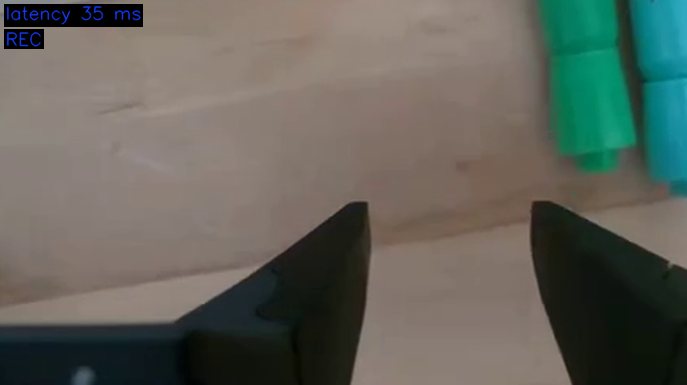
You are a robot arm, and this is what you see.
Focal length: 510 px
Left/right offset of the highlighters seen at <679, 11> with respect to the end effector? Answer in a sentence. My estimate is 54 mm to the right.
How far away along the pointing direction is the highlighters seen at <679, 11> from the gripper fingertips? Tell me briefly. 26 mm forward.
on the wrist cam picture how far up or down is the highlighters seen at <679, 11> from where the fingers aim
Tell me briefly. About 44 mm up.
